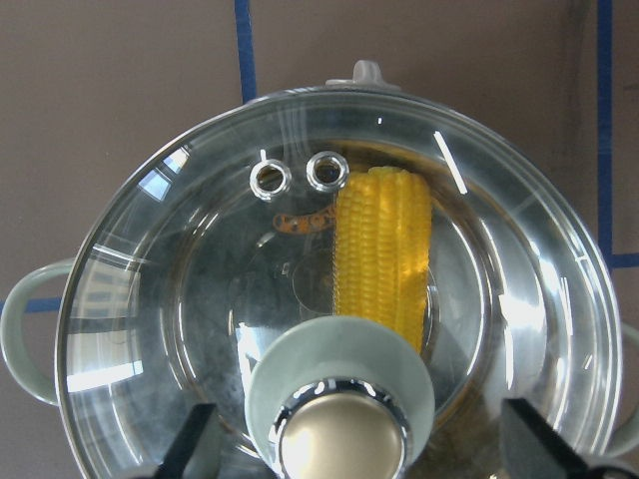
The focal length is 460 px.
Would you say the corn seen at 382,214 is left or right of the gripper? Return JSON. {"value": "right"}
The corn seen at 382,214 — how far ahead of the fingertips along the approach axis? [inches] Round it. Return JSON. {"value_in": 3}
